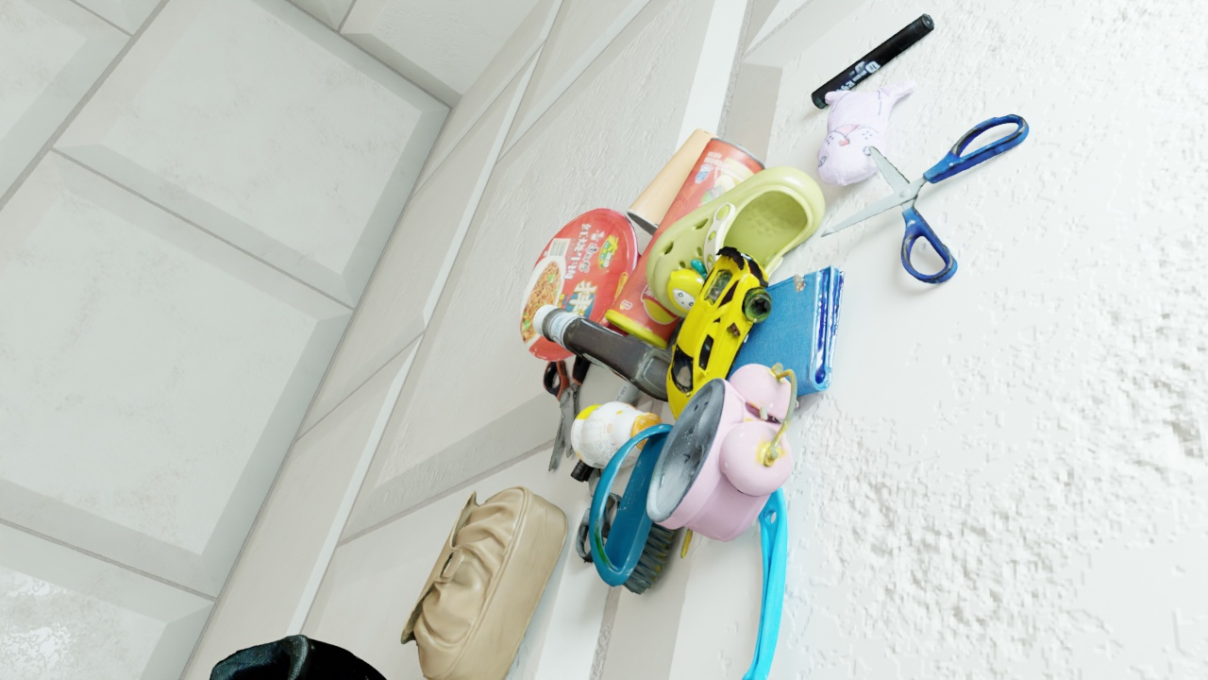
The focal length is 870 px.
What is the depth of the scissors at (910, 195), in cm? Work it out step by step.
Opposite edges: (1008, 114), (919, 281)
Physical size across the line of sight ≈ 14.0 cm
Size in the image = sqrt((1008 - 919)^2 + (281 - 114)^2) = 189 px
Depth = focal length * physical size / size in the image = 870 * 14.0 / 189 = 64.4 cm
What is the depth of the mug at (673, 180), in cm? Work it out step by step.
Opposite edges: (703, 129), (637, 225)
Physical size across the line of sight ≈ 13.0 cm
Size in the image = sqrt((703 - 637)^2 + (225 - 129)^2) = 116 px
Depth = focal length * physical size / size in the image = 870 * 13.0 / 116 = 97.5 cm
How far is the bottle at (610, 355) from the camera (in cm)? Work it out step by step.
Opposite edges: (535, 312), (666, 377)
Physical size across the line of sight ≈ 14.8 cm
Size in the image = sqrt((666 - 535)^2 + (377 - 312)^2) = 146 px
Depth = focal length * physical size / size in the image = 870 * 14.8 / 146 = 88.2 cm
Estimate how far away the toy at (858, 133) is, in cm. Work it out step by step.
Opposite edges: (854, 90), (854, 183)
Physical size across the line of sight ≈ 8.0 cm
Size in the image = 183 - 90 = 93 px
Depth = focal length * physical size / size in the image = 870 * 8.0 / 93 = 74.8 cm
